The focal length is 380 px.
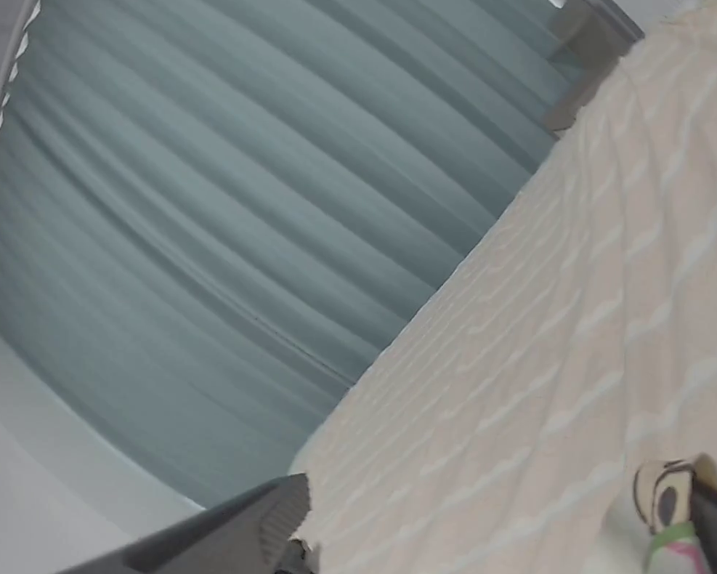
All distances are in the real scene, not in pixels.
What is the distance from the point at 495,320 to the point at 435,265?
885mm

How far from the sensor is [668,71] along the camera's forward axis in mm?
274

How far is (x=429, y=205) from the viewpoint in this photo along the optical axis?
4.460ft

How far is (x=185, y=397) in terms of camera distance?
2021 mm

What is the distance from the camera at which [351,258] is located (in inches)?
59.23

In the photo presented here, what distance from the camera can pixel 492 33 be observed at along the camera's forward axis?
3.623 feet

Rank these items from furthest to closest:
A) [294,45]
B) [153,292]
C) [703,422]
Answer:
[153,292] > [294,45] > [703,422]

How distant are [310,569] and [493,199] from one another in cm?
123.7

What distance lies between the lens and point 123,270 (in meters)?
1.80

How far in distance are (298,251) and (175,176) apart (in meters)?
0.63

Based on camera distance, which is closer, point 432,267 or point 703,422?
point 703,422

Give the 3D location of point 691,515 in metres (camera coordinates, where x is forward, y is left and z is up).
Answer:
(0.055, -0.072, -0.054)

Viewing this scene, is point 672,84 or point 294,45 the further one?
point 294,45

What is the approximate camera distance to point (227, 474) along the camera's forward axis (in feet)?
7.23

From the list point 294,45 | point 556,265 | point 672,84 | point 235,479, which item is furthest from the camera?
point 235,479

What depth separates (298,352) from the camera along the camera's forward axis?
5.593 feet

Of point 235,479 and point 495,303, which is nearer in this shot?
point 495,303

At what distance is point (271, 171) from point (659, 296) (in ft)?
4.66

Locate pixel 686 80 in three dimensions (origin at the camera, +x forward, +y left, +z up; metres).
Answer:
(0.235, -0.292, 0.201)

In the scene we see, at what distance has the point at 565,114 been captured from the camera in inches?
38.83

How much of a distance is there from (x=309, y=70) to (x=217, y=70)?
1.253 ft

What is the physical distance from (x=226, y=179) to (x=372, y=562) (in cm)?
142.4

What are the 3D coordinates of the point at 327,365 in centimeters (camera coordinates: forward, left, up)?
(169.7, 14.5, -34.5)
